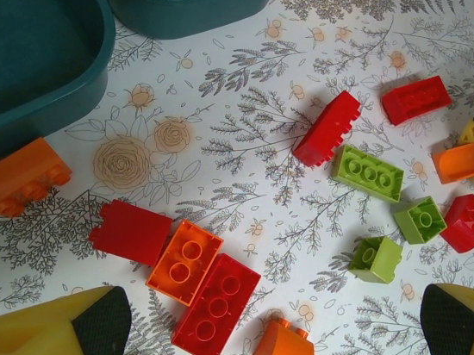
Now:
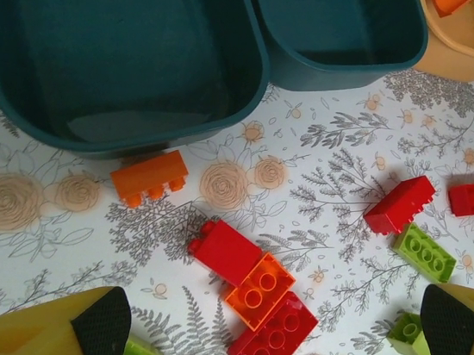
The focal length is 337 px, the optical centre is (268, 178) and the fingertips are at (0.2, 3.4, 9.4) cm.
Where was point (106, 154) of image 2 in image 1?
out of view
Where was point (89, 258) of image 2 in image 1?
out of view
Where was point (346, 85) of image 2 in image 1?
[235, 17]
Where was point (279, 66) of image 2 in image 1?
[145, 15]
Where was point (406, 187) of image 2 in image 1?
[328, 109]
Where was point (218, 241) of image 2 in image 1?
[118, 223]
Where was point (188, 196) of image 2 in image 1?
[82, 186]
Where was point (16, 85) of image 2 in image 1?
out of view
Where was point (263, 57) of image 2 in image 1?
[99, 0]
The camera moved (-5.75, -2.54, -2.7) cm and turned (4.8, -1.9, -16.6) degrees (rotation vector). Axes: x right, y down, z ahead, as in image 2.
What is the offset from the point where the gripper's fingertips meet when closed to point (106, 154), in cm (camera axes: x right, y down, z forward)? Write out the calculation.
Same point in image 1: out of view, so can't triangulate
Depth by eye ~ 20.6 cm
Right of the camera = (x - centre x) * depth / focal length = (106 - 268) * 20.6 / 337 = -9.9 cm
Down from the camera = (y - centre y) * depth / focal length = (154 - 178) * 20.6 / 337 = -1.5 cm
From the fingertips = (right, down, depth) - fingertips = (-9.9, -1.5, 20.6) - (0.2, 3.4, 9.4) = (-10.1, -4.9, 11.2) cm
Between the fingers? no
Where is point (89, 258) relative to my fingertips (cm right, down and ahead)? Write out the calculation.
Same point in image 1: out of view, so can't triangulate
Depth by eye ~ 23.0 cm
Right of the camera ~ -12.4 cm
Down from the camera ~ 5.6 cm
From the fingertips = (right, down, depth) - fingertips = (-12.4, 5.6, 23.0) - (0.2, 3.4, 9.4) = (-12.6, 2.2, 13.6) cm
Between the fingers? no
